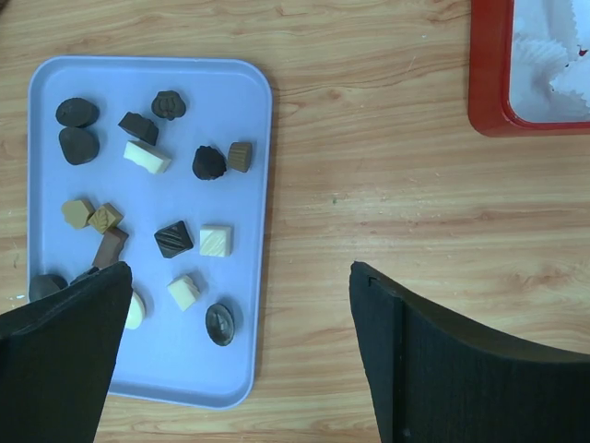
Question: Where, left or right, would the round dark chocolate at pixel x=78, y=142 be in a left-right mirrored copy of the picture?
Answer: Right.

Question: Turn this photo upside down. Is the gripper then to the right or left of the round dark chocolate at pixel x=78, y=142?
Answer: Left.

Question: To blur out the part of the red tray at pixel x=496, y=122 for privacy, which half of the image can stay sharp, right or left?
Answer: Left.

